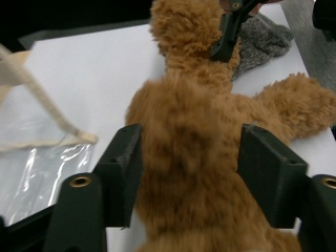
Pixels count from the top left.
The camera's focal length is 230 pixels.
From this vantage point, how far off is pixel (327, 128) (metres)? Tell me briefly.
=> Looking through the camera, pixel (327, 128) is about 0.244 m away.
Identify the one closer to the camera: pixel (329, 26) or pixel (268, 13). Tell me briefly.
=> Checking pixel (329, 26) against pixel (268, 13), the one with less depth is pixel (329, 26).
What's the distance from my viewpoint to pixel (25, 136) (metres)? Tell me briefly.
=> The depth of pixel (25, 136) is 0.349 m.
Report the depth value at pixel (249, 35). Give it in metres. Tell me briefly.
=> The z-distance from the camera to pixel (249, 35) is 0.333 m.
